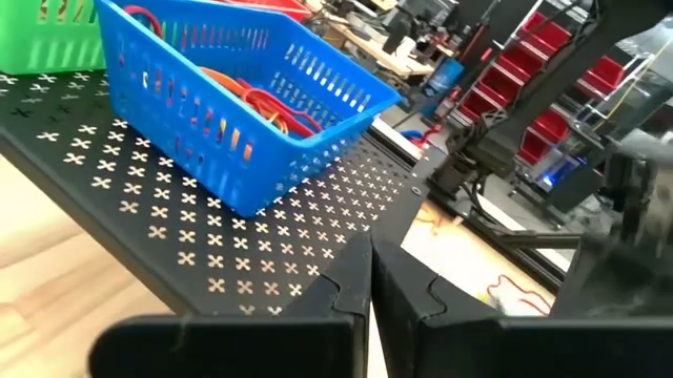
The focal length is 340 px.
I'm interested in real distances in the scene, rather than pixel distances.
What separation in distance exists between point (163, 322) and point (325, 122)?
239 mm

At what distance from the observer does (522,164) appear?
3781mm

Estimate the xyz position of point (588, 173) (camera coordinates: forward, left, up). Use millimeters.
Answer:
(3279, -2421, 179)

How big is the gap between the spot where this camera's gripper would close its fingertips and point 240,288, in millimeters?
59

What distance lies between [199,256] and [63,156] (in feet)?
0.23

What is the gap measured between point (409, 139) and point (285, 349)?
7.312ft

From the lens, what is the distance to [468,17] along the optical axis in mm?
3470

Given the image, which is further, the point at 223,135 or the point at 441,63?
the point at 441,63

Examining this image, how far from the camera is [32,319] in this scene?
206 mm

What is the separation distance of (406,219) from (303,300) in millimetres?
184

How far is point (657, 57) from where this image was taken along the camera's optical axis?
10.849 ft

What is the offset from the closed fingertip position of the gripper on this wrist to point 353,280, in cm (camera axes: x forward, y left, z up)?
(-3.8, 0.7, 0.0)

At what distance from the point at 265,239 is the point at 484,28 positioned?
4046mm

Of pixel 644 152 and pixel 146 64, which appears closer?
pixel 146 64

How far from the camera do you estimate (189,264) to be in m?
0.13

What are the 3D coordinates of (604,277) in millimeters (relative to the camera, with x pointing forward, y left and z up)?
(198, -156, -51)

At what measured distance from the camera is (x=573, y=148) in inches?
137.93

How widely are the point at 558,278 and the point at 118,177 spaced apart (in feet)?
2.24

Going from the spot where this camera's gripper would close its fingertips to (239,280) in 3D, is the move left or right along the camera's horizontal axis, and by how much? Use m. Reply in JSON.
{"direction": "left", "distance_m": 0.050}

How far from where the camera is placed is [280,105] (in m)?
0.23

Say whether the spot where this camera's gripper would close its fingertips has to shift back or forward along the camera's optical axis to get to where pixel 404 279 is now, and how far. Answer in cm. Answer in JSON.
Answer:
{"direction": "back", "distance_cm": 3.7}

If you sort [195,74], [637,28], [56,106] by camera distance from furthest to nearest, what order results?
1. [637,28]
2. [56,106]
3. [195,74]

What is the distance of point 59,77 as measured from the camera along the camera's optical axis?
0.17 metres

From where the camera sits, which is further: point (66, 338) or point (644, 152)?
point (66, 338)

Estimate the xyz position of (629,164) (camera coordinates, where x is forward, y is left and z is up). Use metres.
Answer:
(0.189, -0.163, 0.016)

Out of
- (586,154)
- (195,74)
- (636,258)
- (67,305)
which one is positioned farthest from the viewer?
(586,154)

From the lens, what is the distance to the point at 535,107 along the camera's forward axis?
507mm
